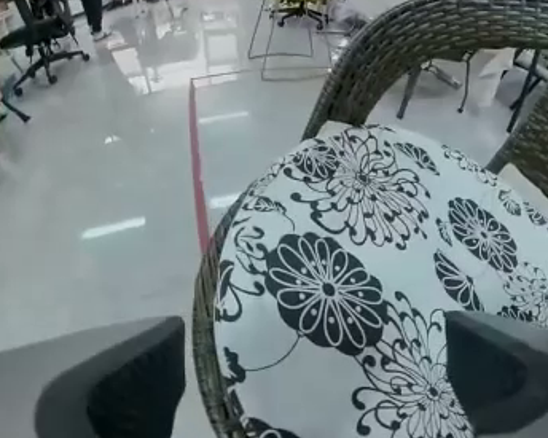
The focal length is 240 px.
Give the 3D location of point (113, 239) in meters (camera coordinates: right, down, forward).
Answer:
(-0.471, 0.066, 0.669)

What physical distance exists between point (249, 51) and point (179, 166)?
114.7 cm

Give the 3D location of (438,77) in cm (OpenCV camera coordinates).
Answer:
(119.0, -105.9, 132.9)

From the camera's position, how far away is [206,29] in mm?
1842

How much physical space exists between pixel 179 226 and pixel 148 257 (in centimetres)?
11.7

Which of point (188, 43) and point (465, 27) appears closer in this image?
point (465, 27)

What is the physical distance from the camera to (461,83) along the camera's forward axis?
1183 mm

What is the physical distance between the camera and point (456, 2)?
167 mm

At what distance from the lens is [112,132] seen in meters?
0.954

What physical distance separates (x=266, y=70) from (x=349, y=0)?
61.4 centimetres

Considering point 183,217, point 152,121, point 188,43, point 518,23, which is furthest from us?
point 188,43

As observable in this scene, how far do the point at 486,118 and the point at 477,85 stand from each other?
0.292 meters

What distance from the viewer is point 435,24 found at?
0.622 feet

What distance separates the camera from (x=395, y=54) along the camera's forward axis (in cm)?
21.7

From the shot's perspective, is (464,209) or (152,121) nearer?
(464,209)

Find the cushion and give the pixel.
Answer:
[373,306]

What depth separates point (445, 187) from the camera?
0.238m

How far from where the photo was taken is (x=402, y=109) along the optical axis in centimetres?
97.6
